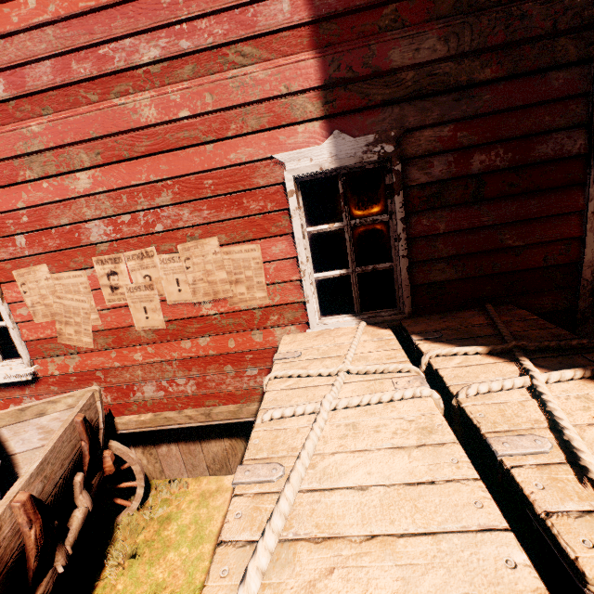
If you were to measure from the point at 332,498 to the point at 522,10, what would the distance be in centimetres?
330

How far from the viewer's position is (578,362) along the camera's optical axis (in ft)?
5.50

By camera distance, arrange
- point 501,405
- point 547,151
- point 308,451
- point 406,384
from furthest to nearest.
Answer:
point 547,151, point 406,384, point 501,405, point 308,451

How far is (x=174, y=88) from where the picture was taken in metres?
2.42

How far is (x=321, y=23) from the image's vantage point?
2230mm

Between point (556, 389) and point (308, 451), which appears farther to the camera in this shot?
point (556, 389)

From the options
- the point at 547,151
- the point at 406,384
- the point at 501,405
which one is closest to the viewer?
the point at 501,405

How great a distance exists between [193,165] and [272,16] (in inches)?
49.2

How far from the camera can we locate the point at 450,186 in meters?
2.46

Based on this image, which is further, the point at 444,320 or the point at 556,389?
the point at 444,320

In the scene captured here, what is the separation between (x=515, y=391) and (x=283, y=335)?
1.88 meters

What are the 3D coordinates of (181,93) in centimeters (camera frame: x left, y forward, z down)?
(94, 241, -165)

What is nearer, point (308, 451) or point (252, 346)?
point (308, 451)

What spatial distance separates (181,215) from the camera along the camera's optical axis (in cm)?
269

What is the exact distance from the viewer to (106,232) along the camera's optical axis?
2781 mm

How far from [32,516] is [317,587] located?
6.01 feet

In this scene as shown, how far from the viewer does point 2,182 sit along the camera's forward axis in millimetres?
2727

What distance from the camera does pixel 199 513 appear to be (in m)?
3.16

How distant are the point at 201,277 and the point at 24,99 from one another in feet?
6.87

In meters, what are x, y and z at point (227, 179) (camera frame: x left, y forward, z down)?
(0.60, 2.57, -1.02)

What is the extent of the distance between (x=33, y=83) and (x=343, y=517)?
378 cm

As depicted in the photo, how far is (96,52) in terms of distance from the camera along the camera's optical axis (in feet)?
7.86

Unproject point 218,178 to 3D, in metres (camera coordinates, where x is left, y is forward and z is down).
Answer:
(0.68, 2.58, -1.03)
